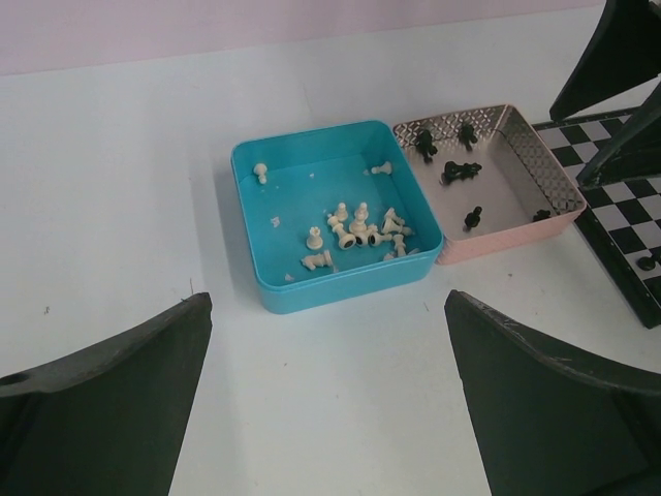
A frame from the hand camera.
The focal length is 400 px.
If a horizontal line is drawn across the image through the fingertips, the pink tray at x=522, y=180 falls above it.
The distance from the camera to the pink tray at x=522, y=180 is 19.7 in.
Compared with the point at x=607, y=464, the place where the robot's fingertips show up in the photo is higher.
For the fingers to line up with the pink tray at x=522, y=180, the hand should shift 9.3 in to the right.
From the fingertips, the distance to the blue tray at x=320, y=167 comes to 14.4 in.
